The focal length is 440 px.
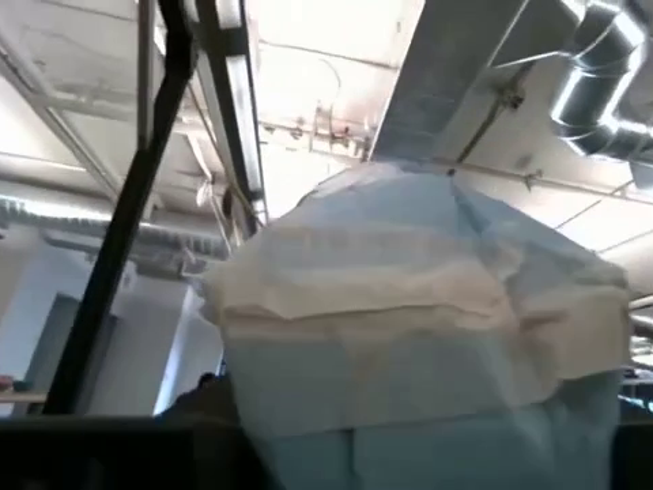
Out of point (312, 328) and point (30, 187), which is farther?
point (30, 187)

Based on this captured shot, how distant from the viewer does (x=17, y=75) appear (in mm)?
2878

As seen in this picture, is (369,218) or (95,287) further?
(95,287)

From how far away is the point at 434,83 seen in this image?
198.9cm

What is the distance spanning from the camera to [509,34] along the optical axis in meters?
1.788

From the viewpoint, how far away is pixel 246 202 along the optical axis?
8.149 feet

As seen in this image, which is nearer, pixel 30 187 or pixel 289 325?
pixel 289 325

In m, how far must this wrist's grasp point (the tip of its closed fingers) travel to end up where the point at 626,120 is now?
2.564

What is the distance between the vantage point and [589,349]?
59 millimetres

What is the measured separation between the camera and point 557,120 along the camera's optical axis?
6.960ft

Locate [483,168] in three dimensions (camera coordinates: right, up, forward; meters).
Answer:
(1.184, 0.578, 3.287)

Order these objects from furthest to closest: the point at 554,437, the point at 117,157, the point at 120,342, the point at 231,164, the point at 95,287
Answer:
the point at 120,342
the point at 117,157
the point at 231,164
the point at 95,287
the point at 554,437

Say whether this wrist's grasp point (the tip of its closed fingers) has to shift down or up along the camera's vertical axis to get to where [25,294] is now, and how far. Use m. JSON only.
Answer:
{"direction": "down", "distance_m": 0.470}

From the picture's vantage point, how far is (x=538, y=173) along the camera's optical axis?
128.47 inches

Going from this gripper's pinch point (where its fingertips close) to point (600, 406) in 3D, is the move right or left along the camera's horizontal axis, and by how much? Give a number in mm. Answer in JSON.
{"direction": "right", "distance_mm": 23}

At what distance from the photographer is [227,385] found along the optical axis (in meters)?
0.066

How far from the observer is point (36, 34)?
2.645m

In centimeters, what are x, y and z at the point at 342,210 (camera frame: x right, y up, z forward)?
(0.3, 0.6, 8.1)

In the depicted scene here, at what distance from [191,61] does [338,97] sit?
2.165 metres

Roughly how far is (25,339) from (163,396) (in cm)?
149.3

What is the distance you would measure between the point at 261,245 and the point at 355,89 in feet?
9.571

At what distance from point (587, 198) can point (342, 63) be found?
221.4 centimetres

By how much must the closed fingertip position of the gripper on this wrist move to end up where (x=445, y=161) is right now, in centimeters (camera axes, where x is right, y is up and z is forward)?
(87.6, 64.4, 316.6)

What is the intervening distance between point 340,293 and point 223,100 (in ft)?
5.879

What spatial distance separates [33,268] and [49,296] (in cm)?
32.4

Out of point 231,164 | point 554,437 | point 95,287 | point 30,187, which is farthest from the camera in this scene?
point 30,187

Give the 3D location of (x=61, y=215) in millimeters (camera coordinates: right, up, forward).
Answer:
(-2551, 282, 4337)
